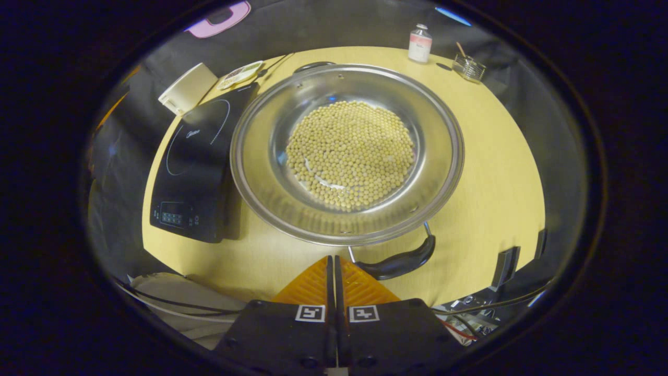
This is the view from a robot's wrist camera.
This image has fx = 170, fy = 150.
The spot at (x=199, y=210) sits 18.1 cm from the camera.
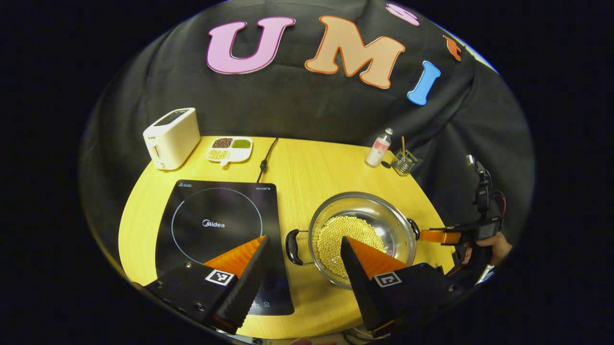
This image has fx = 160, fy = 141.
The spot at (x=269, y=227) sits 26.8 cm from the camera.
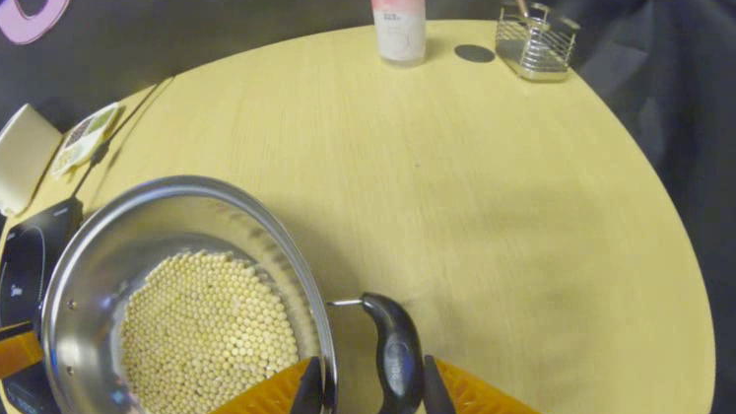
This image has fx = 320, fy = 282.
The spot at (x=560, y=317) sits 19.4 cm from the camera.
